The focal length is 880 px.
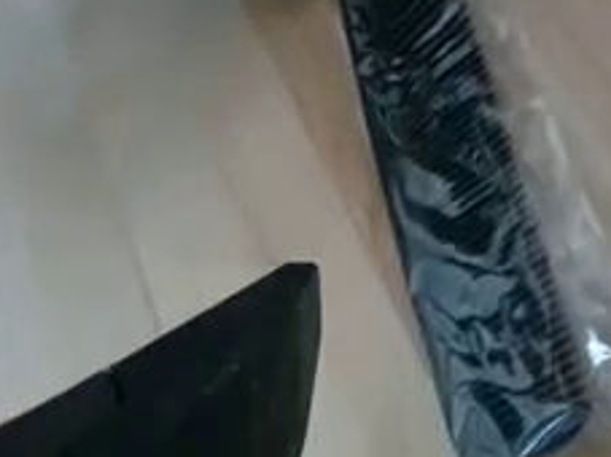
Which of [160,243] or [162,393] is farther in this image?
[160,243]

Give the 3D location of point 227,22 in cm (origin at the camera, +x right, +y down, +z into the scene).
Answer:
(-1.6, -4.4, 18.9)

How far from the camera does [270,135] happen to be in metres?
0.173

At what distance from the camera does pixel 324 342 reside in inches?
6.03

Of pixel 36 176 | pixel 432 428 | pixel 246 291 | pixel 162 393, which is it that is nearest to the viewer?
pixel 162 393

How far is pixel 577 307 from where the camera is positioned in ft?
0.421

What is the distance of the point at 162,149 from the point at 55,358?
47 mm

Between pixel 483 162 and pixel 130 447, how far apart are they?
89 mm

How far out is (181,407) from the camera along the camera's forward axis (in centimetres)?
7.2

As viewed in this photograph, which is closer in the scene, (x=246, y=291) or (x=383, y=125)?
(x=246, y=291)

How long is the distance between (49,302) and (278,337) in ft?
0.382

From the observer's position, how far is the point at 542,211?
136 millimetres

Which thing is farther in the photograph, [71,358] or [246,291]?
[71,358]

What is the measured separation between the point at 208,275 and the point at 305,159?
2.9cm

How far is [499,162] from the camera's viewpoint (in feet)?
0.459

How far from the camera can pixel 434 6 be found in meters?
0.155

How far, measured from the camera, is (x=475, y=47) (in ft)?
0.485

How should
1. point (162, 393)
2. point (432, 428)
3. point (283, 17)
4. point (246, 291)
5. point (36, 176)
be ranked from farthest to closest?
point (36, 176), point (283, 17), point (432, 428), point (246, 291), point (162, 393)

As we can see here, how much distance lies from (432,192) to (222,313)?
2.47 inches

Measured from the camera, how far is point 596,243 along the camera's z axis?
0.129 metres

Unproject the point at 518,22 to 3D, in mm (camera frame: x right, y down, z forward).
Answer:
(37, -36, 148)

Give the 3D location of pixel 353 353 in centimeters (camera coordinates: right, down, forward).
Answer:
(0.9, 2.1, 14.9)
